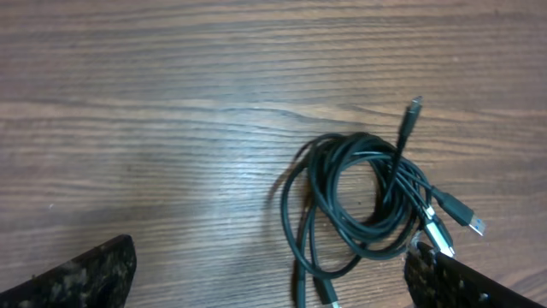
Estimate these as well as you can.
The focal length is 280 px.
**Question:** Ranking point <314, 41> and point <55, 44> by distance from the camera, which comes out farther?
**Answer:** point <314, 41>

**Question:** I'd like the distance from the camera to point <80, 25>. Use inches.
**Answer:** 7.3

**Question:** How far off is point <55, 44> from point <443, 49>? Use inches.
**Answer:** 13.1

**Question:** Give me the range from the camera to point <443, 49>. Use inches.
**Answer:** 11.1

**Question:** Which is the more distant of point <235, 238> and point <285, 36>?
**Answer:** point <285, 36>

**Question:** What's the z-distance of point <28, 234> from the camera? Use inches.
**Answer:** 6.4

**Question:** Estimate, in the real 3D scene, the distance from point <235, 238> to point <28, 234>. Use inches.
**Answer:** 4.9

